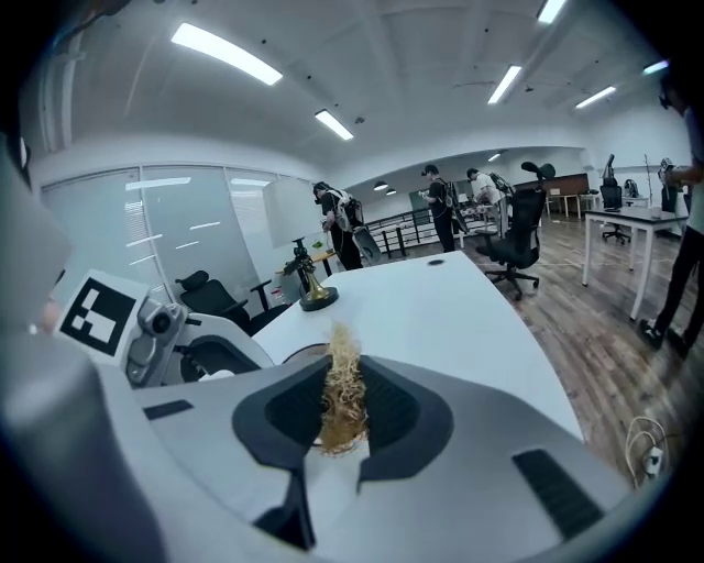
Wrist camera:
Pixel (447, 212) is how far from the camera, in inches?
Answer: Pixel (447, 212) sits about 92.9 inches away.
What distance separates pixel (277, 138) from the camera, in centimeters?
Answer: 270.9 centimeters or so.
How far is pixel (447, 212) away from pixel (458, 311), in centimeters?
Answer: Around 271.2 centimeters.
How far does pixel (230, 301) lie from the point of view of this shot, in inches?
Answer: Approximately 56.4 inches.
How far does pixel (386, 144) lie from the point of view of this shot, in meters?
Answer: 3.651 meters or so.
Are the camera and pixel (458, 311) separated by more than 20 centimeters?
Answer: yep
